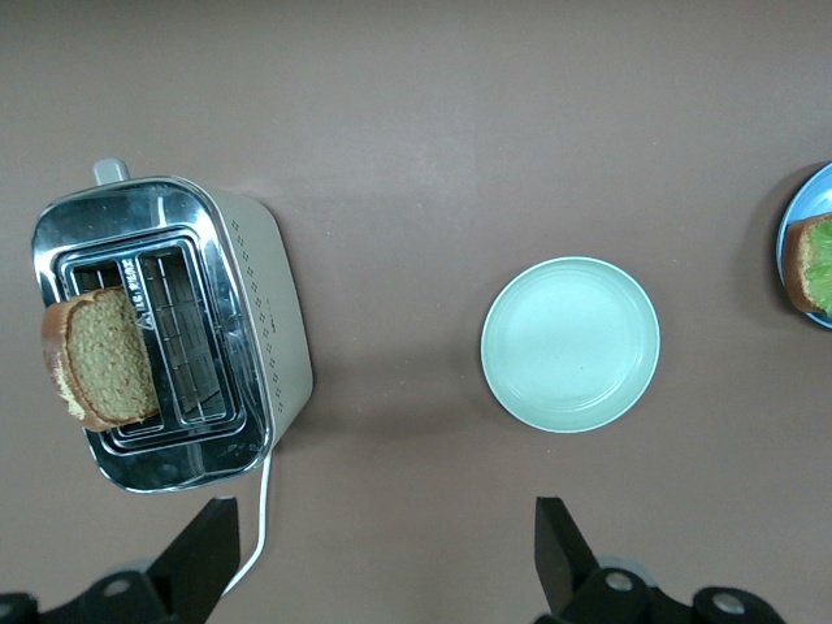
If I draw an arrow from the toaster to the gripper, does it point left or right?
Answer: Right
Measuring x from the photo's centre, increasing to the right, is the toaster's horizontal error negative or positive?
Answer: Negative
